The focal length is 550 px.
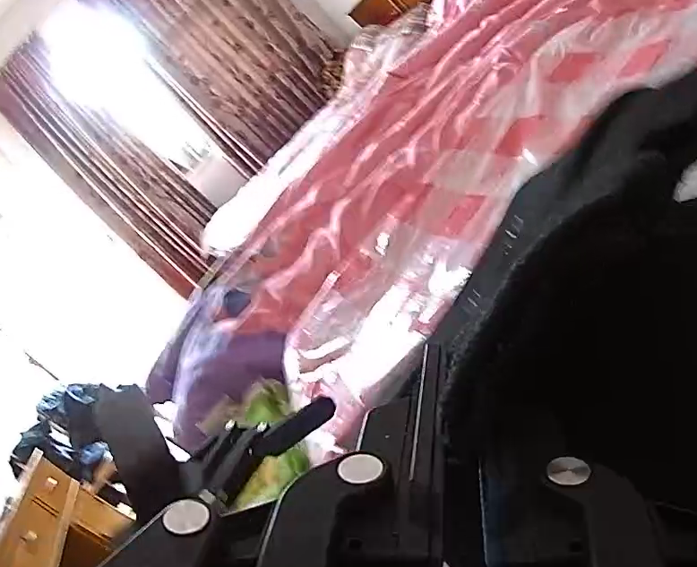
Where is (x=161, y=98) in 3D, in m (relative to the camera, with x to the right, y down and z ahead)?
(-1.520, -1.398, 4.037)

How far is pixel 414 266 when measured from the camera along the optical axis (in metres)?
0.571

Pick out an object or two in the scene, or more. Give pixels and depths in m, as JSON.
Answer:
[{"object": "cluttered wooden desk", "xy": [38, 538], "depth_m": 1.919}]

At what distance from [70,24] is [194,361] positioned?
403.5 cm

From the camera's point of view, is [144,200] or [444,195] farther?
[144,200]

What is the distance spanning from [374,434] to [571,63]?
0.612 m

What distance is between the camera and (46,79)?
12.151 feet

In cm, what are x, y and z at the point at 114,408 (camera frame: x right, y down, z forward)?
(-12.5, 6.6, 27.0)

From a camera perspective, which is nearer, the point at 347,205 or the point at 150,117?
the point at 347,205

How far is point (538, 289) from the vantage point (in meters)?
0.092

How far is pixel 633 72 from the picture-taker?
459mm

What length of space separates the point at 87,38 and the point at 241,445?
14.612ft

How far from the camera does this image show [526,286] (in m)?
0.093

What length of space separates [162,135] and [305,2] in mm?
1634

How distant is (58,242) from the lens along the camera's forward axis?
3.876 meters

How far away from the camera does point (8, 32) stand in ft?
11.663

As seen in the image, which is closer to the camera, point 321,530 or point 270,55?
point 321,530

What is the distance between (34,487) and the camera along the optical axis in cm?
219.1
